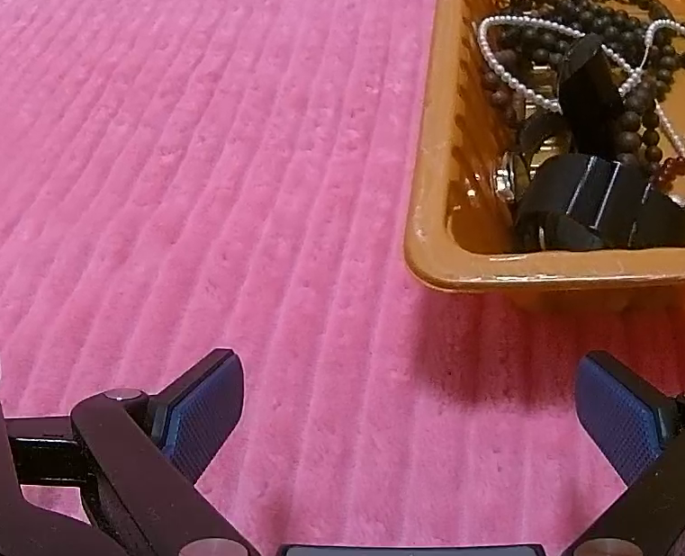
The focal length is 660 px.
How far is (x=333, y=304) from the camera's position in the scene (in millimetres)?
240

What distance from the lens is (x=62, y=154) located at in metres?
0.312

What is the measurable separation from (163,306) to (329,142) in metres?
0.104

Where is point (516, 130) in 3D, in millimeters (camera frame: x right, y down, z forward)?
(68, -57, 253)

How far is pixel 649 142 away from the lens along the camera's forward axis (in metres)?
0.226

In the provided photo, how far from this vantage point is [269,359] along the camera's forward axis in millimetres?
229

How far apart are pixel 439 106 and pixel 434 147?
0.063ft

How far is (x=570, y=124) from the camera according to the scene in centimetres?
22.6

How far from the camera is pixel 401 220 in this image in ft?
0.853

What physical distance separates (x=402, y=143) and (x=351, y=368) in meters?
0.111

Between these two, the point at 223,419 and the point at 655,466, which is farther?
the point at 223,419

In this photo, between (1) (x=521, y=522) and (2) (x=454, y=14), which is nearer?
(1) (x=521, y=522)

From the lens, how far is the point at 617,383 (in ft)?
0.338

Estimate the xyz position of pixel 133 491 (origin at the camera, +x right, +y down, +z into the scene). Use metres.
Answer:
(-0.024, 0.025, 0.072)

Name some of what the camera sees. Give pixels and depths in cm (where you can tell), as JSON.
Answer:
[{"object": "white pearl strand", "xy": [485, 45]}, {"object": "black band", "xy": [601, 204]}, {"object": "jewelry", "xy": [601, 119], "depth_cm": 21.9}]

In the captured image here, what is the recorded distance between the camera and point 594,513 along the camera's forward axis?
0.182 metres

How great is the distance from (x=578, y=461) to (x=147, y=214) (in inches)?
7.72

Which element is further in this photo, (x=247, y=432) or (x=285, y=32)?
(x=285, y=32)
